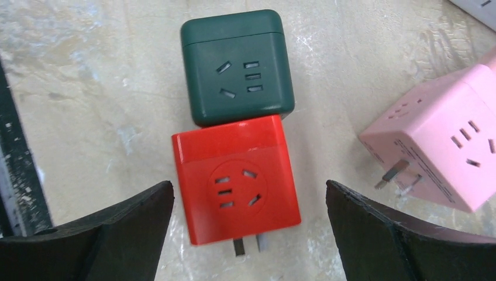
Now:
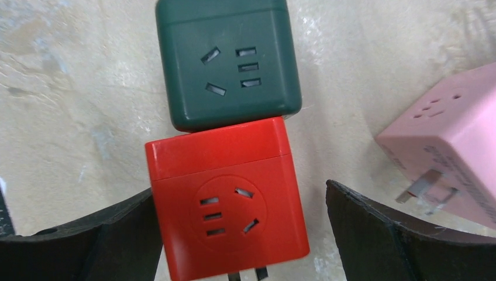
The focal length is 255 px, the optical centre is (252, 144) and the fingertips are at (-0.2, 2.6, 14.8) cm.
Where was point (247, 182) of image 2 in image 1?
[252, 165]
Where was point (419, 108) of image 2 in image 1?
[393, 110]
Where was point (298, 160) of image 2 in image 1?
[294, 155]
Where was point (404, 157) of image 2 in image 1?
[381, 151]
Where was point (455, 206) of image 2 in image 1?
[422, 191]
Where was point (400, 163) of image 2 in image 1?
[379, 157]
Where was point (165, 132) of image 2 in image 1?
[180, 130]
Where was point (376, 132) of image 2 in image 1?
[359, 131]
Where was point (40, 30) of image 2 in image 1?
[77, 45]
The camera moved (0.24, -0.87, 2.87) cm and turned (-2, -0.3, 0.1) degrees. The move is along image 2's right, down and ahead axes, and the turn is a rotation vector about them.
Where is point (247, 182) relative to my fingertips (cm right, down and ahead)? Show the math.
Match in image 1: (252, 165)
Lens distortion: small
Without the rotation = (252, 165) rotated by (2, 0.3, -0.1) degrees = (253, 156)
Shift in y = 156 − 182 = -26 px
Pixels from centre = 156 − 144 = 12 px
Depth = (focal length × move down − pixels from centre × move ahead) ÷ shift = (255 × (-0.87) − 12 × 2.87) ÷ (-26) = (-221.85 − 34.44) ÷ (-26) = -256.29 ÷ (-26) = 9.9 cm
Right of the camera = (x − centre x) × depth ÷ focal length = (247 − 252) × 9.9 ÷ 255 = -0.2 cm
Down from the camera = (y − centre y) × depth ÷ focal length = (182 − 144) × 9.9 ÷ 255 = 1.5 cm
From the fingertips = (right, down, depth) − fingertips = (-0.2, 1.5, 9.9) − (-0.2, 2.6, 14.8) = (0.0, -1.1, -4.9) cm
Between the fingers? no
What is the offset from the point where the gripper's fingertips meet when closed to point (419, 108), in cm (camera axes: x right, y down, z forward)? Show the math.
Match in image 1: (393, 110)
Lens distortion: small
Without the rotation = (393, 110) rotated by (2, 0.3, -0.1) degrees = (395, 101)
Shift in x = 395 − 419 = -24 px
Pixels from centre = 395 − 252 = 143 px
Depth = (focal length × move right − pixels from centre × move ahead) ÷ shift = (255 × 0.24 − 143 × 2.87) ÷ (-24) = (61.2 − 410.41) ÷ (-24) = -349.21 ÷ (-24) = 14.6 cm
Right of the camera = (x − centre x) × depth ÷ focal length = (419 − 252) × 14.6 ÷ 255 = 9.6 cm
Down from the camera = (y − centre y) × depth ÷ focal length = (108 − 144) × 14.6 ÷ 255 = -2.1 cm
From the fingertips = (right, down, depth) − fingertips = (9.6, -2.1, 14.6) − (-0.2, 2.6, 14.8) = (9.8, -4.7, -0.2) cm
Between the fingers? no
